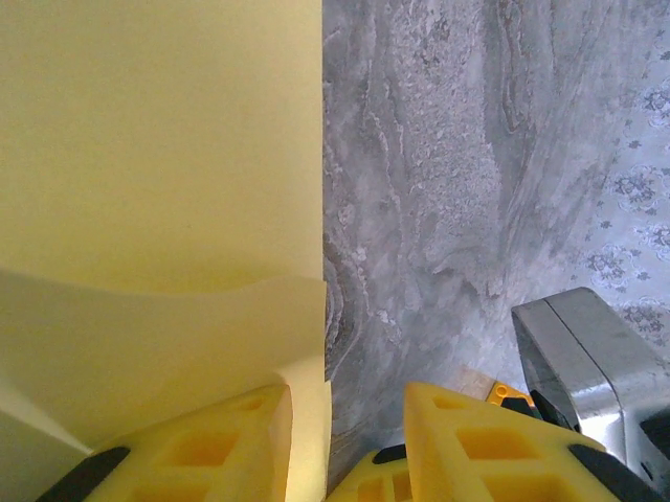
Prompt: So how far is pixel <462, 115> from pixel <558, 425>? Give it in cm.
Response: About 10.1cm.

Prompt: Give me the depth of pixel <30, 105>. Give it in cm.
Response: About 4.7cm.

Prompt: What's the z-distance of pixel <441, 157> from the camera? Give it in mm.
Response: About 137mm.

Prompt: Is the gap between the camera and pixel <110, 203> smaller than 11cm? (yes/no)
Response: Yes.

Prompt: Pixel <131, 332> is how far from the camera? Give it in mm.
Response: About 63mm.

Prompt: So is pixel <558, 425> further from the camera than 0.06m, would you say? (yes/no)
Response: Yes.

